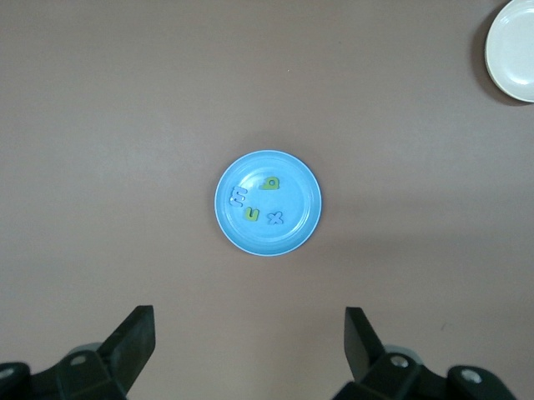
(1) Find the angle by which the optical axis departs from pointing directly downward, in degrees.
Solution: 4
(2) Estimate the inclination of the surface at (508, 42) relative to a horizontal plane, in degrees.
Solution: 3
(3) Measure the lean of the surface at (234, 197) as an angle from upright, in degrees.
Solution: 85
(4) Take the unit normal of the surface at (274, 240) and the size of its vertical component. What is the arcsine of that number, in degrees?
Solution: 65
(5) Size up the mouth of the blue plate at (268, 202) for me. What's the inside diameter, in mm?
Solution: 187
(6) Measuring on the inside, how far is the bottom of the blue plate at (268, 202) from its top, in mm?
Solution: 19
